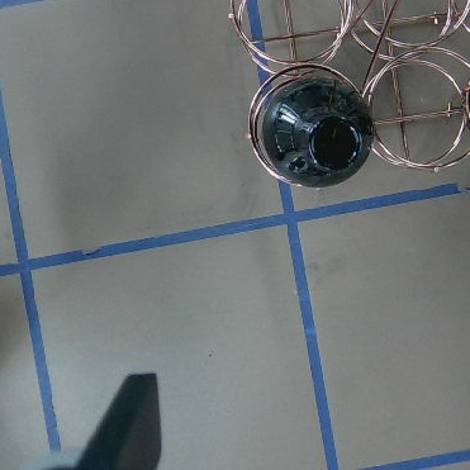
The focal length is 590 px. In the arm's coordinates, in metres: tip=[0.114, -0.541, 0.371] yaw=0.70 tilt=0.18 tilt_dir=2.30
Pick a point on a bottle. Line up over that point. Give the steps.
Bottle: pixel (317, 122)
Spot straight below the gripper: (308, 258)
Offset right in the image ≈ 0.002 m
Offset up in the image ≈ 0.086 m
Image right, in the arm's axes = (cos(yaw), sin(yaw)) = (cos(0.70), sin(0.70)) = (0.765, 0.644)
Image up, in the arm's axes = (-sin(yaw), cos(yaw)) = (-0.644, 0.765)
Move = offset right × image right + offset up × image up = 0.002 × (0.765, 0.644) + 0.086 × (-0.644, 0.765) = (-0.054, 0.067) m
New position = tip + move = (0.114, -0.541) + (-0.054, 0.067) = (0.060, -0.474) m
Distance to move = √((-0.054)² + 0.067²) = 0.086 m
Lined up already (within 0.02 m)? 0.086 ≥ 0.02, so no
